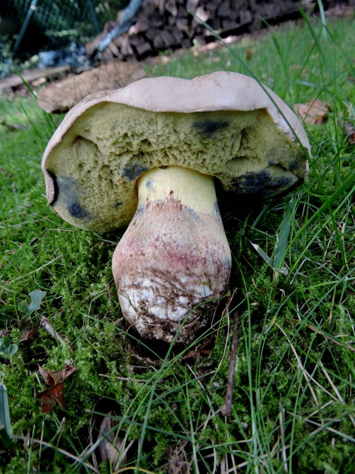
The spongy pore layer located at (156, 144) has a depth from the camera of 8in.
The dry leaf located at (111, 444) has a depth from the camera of 7in.
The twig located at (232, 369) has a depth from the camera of 7in.
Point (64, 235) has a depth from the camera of 11in.
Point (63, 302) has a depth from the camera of 9in.
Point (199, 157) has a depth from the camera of 8in.
